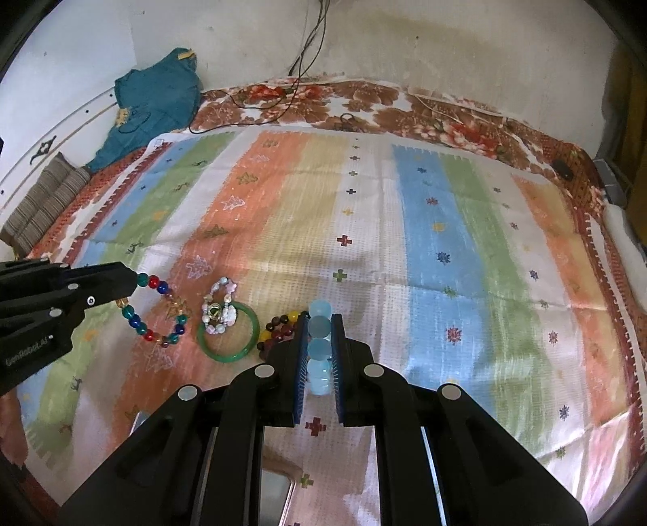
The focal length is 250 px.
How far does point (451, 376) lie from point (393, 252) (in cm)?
17.6

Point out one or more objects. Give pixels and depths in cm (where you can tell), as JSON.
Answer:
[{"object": "green bangle", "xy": [229, 334]}, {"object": "coloured beads", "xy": [156, 312], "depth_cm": 26.5}, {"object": "pale pink bracelet", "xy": [220, 306]}, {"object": "pale blue beads", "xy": [320, 328], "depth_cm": 11.8}]

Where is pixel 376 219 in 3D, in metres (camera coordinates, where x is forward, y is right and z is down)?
(0.362, 0.079, -0.067)

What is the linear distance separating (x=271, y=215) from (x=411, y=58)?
743mm

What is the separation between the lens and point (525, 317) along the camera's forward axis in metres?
0.260

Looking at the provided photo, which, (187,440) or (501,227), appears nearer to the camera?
(187,440)

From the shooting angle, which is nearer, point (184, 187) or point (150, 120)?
point (184, 187)

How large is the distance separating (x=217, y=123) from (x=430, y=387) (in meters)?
0.813

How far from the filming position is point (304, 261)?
0.315 metres

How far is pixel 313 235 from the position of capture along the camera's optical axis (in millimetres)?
342

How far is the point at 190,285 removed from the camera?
0.965 ft

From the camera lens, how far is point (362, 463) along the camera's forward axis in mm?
171

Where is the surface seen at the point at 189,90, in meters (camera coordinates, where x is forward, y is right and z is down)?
(0.667, -0.509, -0.659)

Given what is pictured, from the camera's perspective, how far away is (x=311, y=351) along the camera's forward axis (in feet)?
0.374

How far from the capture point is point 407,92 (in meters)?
0.641

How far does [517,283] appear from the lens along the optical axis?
295 millimetres

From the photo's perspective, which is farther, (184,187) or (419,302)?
(184,187)

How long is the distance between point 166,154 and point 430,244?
674 mm
